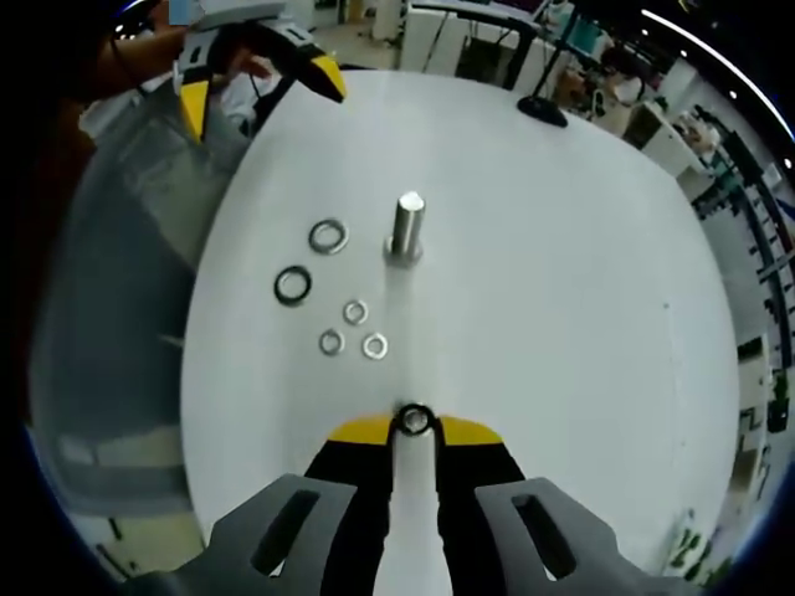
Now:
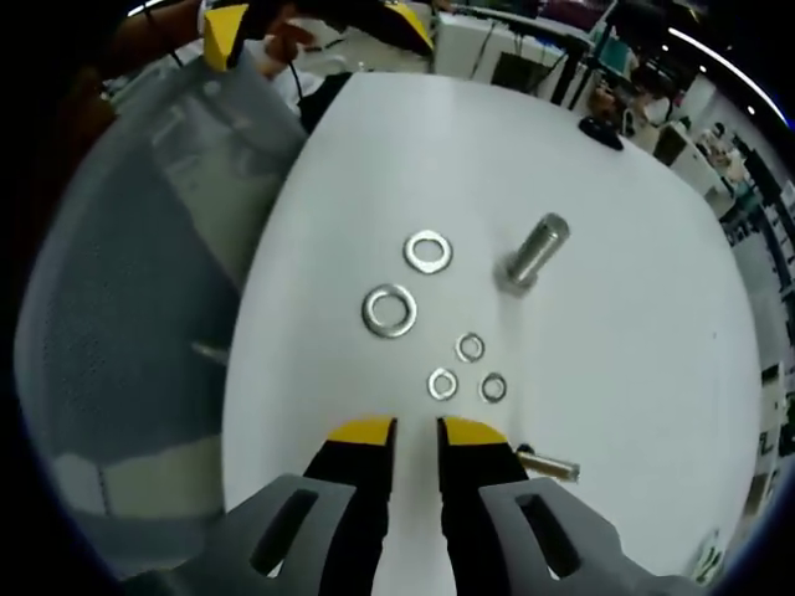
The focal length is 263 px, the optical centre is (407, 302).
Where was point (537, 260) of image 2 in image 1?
[409, 234]
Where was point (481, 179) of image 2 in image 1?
[391, 167]
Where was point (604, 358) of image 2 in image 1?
[502, 325]
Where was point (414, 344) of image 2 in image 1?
[311, 310]
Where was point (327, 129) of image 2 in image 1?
[268, 134]
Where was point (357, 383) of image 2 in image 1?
[269, 341]
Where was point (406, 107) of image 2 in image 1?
[340, 106]
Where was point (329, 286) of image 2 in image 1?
[254, 268]
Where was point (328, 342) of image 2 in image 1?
[250, 311]
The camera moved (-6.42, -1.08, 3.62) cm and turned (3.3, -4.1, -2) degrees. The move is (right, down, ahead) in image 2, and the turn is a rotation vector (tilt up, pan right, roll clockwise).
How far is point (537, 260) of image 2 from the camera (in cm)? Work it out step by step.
Same point in image 1: (409, 234)
Lens distortion: too large to triangulate
Estimated depth ≈ 14.4 cm
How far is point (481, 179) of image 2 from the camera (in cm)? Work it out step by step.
Same point in image 1: (391, 167)
Lens distortion: too large to triangulate
Estimated depth ≈ 22.3 cm
